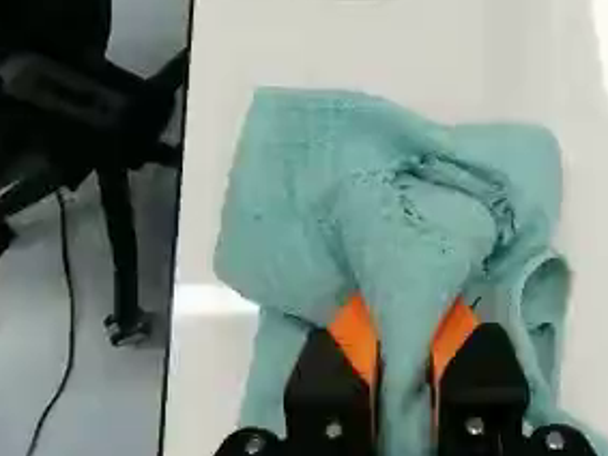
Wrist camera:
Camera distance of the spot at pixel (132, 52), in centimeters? The depth is 124.6 cm.
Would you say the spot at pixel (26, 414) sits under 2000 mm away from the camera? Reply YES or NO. YES.
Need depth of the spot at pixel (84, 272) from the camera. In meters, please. That's 1.110 m.
